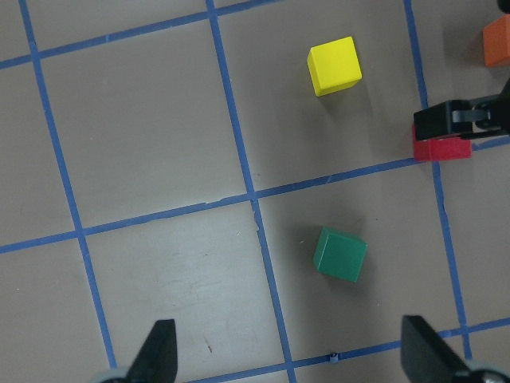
What is the full left/right, up/down, forward/back move of the jaws toward the red block at <454, 148>?
Options: left 21 centimeters, down 8 centimeters and forward 28 centimeters | left 21 centimeters, up 8 centimeters and forward 28 centimeters | right 21 centimeters, down 8 centimeters and forward 28 centimeters | right 21 centimeters, up 8 centimeters and forward 28 centimeters
Answer: right 21 centimeters, up 8 centimeters and forward 28 centimeters
